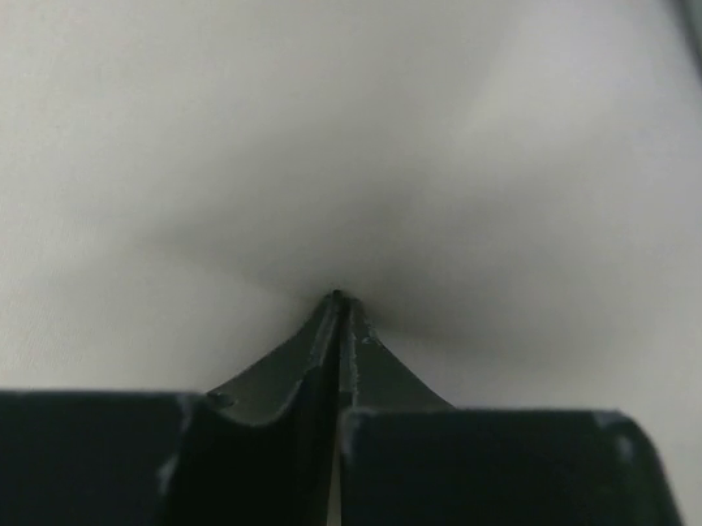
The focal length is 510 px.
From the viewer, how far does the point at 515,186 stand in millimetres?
130

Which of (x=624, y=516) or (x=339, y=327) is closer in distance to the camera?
(x=624, y=516)

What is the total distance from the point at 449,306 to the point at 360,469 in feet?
0.379

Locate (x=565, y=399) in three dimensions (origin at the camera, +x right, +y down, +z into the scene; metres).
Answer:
(0.062, 0.040, 0.147)

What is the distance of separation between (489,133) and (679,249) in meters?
0.065

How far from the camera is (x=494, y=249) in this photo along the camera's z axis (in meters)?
0.133

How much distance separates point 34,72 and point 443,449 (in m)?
0.125

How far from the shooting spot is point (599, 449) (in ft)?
0.105

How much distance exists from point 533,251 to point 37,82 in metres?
0.126

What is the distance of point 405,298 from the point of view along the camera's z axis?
0.144 meters

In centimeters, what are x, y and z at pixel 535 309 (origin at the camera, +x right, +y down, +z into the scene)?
(5.1, 1.3, 14.1)

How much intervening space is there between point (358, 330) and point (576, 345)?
2.74 inches

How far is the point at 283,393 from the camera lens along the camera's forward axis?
0.081m

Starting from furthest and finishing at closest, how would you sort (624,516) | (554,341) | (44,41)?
(554,341) → (44,41) → (624,516)

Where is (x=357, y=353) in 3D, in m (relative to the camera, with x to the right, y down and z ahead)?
(0.001, 0.018, 0.100)

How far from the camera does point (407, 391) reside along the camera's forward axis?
0.083m

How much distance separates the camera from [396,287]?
14.3 centimetres

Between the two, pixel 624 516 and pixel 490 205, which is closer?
pixel 624 516

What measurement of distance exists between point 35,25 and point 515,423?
5.10 inches

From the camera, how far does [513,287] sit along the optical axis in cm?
13.8

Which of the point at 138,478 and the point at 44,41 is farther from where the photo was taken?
the point at 44,41

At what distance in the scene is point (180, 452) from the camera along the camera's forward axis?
3.4 centimetres

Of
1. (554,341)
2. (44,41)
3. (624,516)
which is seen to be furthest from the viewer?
(554,341)
